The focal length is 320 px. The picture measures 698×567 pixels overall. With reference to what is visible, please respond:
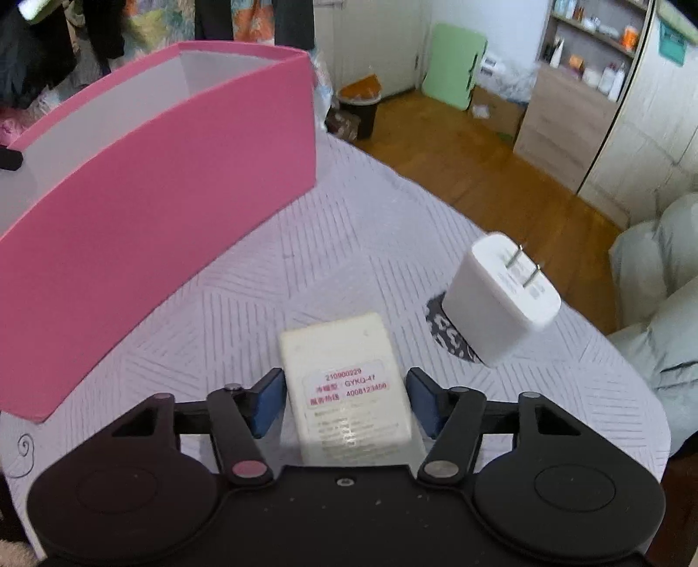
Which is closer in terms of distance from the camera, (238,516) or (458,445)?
(238,516)

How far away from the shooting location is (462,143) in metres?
1.59

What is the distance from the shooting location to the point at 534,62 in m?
1.25

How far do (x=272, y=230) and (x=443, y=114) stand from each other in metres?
2.07

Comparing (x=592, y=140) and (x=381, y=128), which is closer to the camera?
(x=592, y=140)

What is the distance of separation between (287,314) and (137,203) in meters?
0.10

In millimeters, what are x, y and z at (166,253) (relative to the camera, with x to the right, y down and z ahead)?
(-103, -29, 168)

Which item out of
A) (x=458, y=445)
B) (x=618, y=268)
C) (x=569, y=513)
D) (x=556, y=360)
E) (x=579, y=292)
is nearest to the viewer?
(x=569, y=513)

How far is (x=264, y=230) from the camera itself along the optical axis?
0.724 feet

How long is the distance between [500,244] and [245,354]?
0.15 meters

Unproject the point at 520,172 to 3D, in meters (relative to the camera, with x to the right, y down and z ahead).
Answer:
(0.957, -0.714, 1.478)

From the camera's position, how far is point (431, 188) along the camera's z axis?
1372 mm

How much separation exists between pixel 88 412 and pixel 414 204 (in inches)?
10.71

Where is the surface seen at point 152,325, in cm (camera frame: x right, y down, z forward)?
(-12.2, 1.4, 18.2)

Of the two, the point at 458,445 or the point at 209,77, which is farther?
the point at 209,77

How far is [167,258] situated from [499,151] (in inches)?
75.69

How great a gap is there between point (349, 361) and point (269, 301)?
8.9cm

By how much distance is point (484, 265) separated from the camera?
0.14m

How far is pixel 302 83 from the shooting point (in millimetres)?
164

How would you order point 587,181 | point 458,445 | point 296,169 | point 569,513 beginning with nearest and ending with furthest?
point 569,513 < point 458,445 < point 296,169 < point 587,181

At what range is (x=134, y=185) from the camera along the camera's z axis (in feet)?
0.41

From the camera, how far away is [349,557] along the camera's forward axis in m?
0.04

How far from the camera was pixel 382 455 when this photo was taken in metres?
0.11
